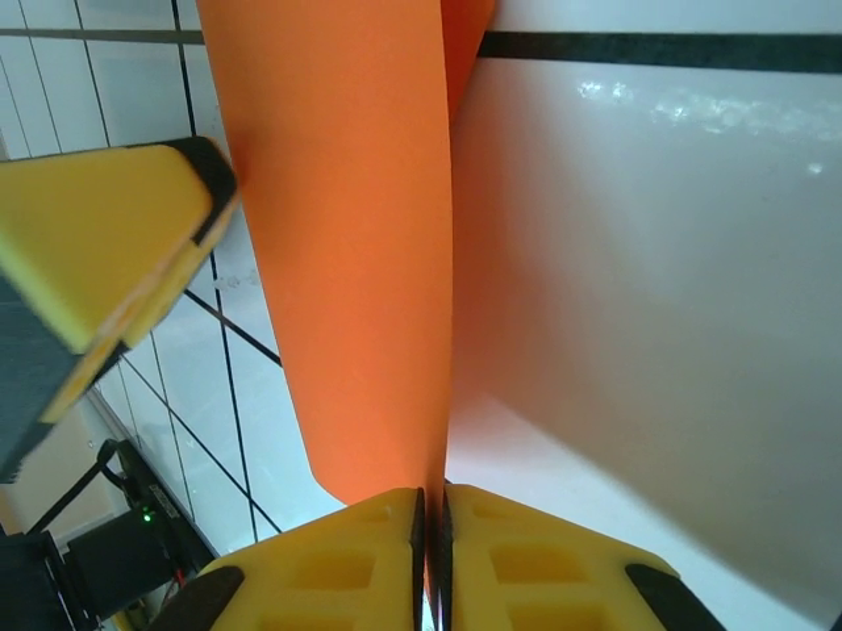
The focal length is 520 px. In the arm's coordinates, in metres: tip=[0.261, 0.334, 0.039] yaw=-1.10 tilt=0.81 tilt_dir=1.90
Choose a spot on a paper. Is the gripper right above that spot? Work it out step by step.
Paper: at (355, 237)
Spot straight below the gripper: (522, 449)
Offset right in the image ≈ -0.043 m
Offset up in the image ≈ 0.041 m
Image right, in the arm's axes = (cos(yaw), sin(yaw)) = (cos(-1.10), sin(-1.10)) = (0.454, -0.891)
Image up, in the arm's axes = (-sin(yaw), cos(yaw)) = (0.891, 0.454)
Move = offset right · image right + offset up · image up = -0.043 · (0.454, -0.891) + 0.041 · (0.891, 0.454) = (0.017, 0.057) m
Goal = tip + move = (0.261, 0.334) + (0.017, 0.057) = (0.278, 0.391) m
Length of the move = √(0.017² + 0.057²) = 0.059 m
Lined up (within 0.02 m)? 0.059 ≥ 0.02, so no
